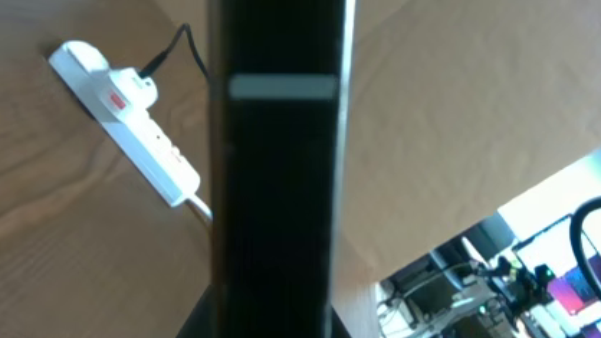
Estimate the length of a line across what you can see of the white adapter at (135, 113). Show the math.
Actual span ≈ 20.4 cm
Edge pixels: (73, 41), (198, 186)
Span in pixels = √((198 - 73)² + (186 - 41)²) = 191 px
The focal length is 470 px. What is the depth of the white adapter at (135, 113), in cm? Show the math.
Depth = focal length · actual span / span in pixels = 470 · 20.4 / 191 = 50.2 cm
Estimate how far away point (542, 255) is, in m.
2.375
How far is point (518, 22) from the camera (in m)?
0.770
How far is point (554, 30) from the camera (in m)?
0.761
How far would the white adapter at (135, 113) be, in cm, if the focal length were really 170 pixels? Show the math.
Depth = focal length · actual span / span in pixels = 170 · 20.4 / 191 = 18.2 cm
